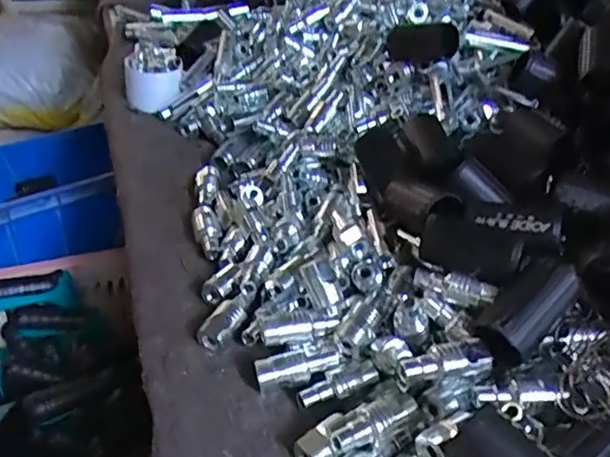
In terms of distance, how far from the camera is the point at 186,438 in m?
0.32

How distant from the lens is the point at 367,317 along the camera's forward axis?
0.37 metres

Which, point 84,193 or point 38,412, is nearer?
point 38,412

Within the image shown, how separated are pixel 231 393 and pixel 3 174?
0.85 metres

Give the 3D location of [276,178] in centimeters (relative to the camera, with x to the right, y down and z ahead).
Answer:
(-2.5, -4.4, 50.4)

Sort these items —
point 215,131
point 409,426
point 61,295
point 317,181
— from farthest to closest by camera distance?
point 61,295
point 215,131
point 317,181
point 409,426

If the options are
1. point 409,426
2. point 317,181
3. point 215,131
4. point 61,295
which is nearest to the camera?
point 409,426

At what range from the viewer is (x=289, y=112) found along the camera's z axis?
557 millimetres

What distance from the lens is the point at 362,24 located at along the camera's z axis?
0.59 meters

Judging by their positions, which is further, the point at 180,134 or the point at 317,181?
the point at 180,134

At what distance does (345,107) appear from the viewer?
1.779ft

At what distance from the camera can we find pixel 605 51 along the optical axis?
43.4 centimetres

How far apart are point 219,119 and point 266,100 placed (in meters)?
0.05

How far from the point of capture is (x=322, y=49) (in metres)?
0.61

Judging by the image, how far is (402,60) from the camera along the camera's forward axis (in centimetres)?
52.6

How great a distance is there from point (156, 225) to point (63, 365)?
312 millimetres

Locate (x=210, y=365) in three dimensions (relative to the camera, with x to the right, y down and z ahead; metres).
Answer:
(-0.061, 0.089, 0.368)

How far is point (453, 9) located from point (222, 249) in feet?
1.23

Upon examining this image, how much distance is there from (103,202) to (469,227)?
0.64 metres

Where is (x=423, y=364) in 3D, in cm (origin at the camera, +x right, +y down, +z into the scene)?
(6.6, 7.6, 32.0)

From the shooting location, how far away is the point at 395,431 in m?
0.32

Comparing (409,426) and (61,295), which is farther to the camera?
(61,295)

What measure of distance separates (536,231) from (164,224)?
0.977 ft
